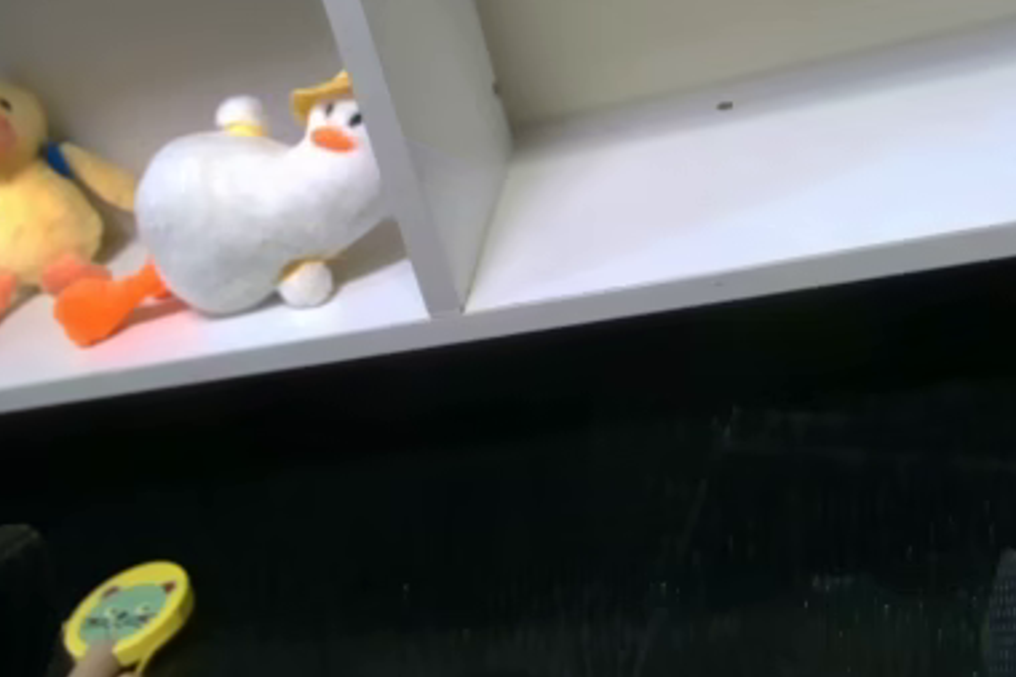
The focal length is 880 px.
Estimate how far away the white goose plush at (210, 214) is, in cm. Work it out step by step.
Physical size ≈ 7.5 cm
Edges: (191, 134), (234, 311)
Size in the image = √((234 − 191)² + (311 − 134)²) = 182 px
Depth = focal length × physical size / size in the image = 880 × 7.5 / 182 = 36.3 cm
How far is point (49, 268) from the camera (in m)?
0.450
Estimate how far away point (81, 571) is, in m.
0.090
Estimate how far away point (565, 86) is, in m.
0.471
